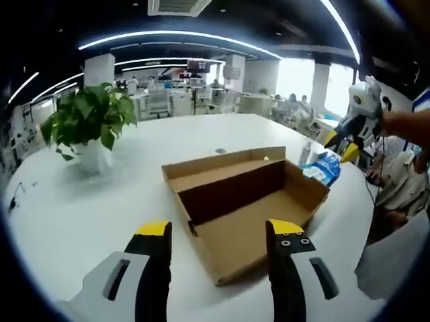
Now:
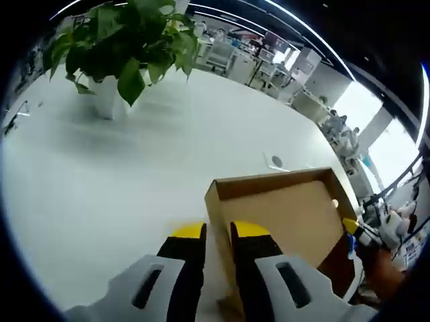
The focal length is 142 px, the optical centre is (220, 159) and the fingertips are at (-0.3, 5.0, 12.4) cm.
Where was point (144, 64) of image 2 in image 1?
[109, 126]
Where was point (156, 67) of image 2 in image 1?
[116, 126]
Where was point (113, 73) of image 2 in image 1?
[92, 137]
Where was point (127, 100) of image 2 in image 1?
[109, 149]
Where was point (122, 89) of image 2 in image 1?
[105, 142]
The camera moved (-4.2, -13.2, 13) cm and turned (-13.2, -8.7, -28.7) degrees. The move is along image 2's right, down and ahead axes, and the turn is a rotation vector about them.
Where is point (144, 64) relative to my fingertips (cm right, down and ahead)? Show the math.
Same point in image 1: (109, 126)
Lens distortion: too large to triangulate
Depth ~ 17.8 cm
Right of the camera ~ -13.2 cm
Down from the camera ~ -16.6 cm
Offset = (right, down, depth) - fingertips = (-13.2, -16.6, 17.8) - (-0.3, 5.0, 12.4) = (-12.9, -21.6, 5.4) cm
Between the fingers? no
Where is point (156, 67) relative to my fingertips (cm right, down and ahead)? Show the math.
Same point in image 1: (116, 126)
Lens distortion: too large to triangulate
Depth ~ 19.7 cm
Right of the camera ~ -11.4 cm
Down from the camera ~ -16.7 cm
Offset = (right, down, depth) - fingertips = (-11.4, -16.7, 19.7) - (-0.3, 5.0, 12.4) = (-11.1, -21.7, 7.3) cm
Between the fingers? no
